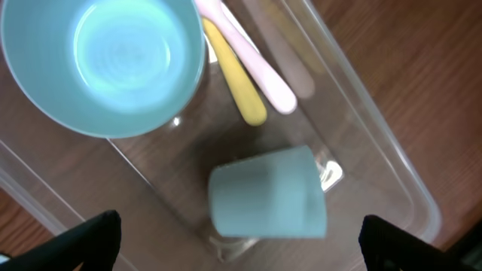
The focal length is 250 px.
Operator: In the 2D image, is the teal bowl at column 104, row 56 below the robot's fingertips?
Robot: No.
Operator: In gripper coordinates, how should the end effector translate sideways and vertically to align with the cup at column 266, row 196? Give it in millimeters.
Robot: 17 mm right / 35 mm down.
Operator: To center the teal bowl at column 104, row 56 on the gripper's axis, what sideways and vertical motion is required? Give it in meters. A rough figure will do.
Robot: 0.11 m left / 0.04 m up.
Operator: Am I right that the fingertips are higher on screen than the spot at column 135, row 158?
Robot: No.
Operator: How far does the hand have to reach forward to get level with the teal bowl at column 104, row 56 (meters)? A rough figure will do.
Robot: Around 0.13 m.
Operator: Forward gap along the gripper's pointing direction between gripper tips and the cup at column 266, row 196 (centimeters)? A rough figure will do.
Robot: Around 6 cm.
